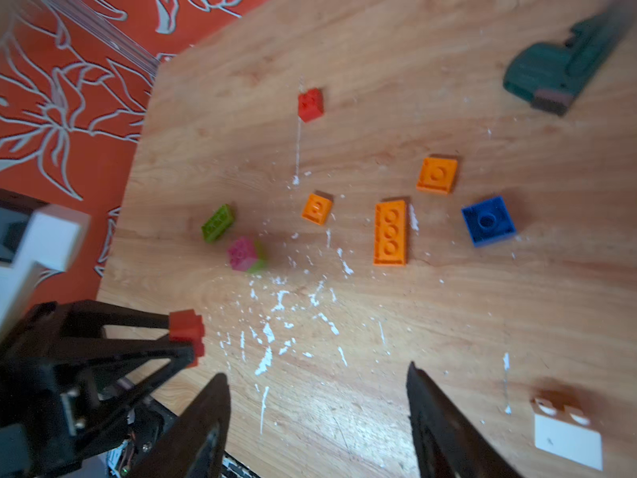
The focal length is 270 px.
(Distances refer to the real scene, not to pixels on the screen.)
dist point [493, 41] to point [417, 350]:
0.305 m.
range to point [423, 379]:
0.087 m.
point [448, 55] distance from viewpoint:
0.298 m.
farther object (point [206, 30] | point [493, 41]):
Point [206, 30].
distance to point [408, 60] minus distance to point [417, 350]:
0.067 m.
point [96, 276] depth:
0.693 m.
